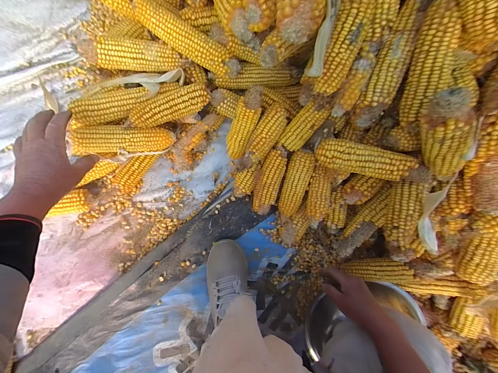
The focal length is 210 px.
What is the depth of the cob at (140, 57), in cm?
39.5
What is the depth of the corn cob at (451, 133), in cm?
30.2
